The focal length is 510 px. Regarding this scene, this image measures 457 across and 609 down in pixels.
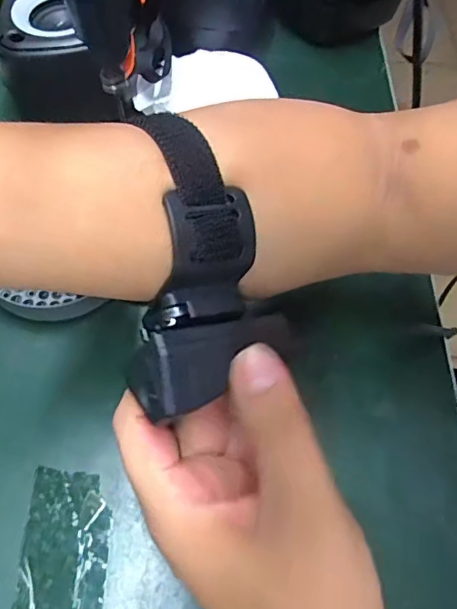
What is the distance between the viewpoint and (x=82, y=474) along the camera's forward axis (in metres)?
0.293

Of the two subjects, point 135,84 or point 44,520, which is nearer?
point 44,520

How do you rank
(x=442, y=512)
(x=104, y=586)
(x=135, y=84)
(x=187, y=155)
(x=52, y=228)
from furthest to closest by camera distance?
1. (x=135, y=84)
2. (x=442, y=512)
3. (x=104, y=586)
4. (x=187, y=155)
5. (x=52, y=228)

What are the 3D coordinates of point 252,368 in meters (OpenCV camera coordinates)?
(0.006, 0.022, 0.202)

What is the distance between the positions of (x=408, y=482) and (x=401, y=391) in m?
0.048

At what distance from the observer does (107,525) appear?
28.4 centimetres

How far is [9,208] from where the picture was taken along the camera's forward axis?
0.526 feet

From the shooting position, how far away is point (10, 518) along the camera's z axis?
0.280 metres

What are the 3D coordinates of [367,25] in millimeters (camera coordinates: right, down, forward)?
(133, -277, 488)

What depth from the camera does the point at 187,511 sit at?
0.666ft

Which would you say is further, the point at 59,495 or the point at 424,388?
the point at 424,388

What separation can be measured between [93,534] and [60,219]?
18.4 cm

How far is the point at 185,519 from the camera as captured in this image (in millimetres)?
202

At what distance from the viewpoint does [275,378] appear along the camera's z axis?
201 mm

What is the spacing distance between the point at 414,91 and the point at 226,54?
182 mm

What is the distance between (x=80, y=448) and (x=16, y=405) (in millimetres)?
47

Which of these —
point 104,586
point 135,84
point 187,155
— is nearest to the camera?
point 187,155

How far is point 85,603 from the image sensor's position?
0.268m

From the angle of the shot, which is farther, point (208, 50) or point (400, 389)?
point (208, 50)

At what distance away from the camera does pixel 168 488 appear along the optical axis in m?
0.206

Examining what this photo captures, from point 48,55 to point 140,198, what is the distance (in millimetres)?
231

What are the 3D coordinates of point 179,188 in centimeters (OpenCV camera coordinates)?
(-2.0, -4.6, 19.0)

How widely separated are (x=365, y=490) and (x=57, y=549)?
16.7cm
